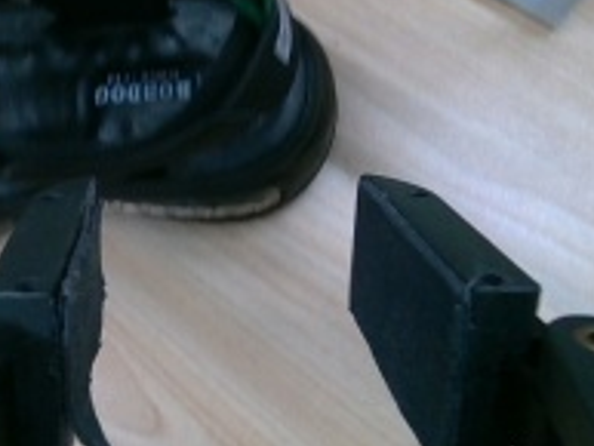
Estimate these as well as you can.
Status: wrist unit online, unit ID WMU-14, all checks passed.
Q: How much distance separates the camera from the table at (216, 333)?
A: 21 cm
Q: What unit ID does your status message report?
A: The status message reports unit ID WMU-14.
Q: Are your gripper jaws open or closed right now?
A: Open, with nothing between them
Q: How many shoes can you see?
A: I can see one shoe.
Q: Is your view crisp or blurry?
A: My view is rather blurry, with fine details looking soft.
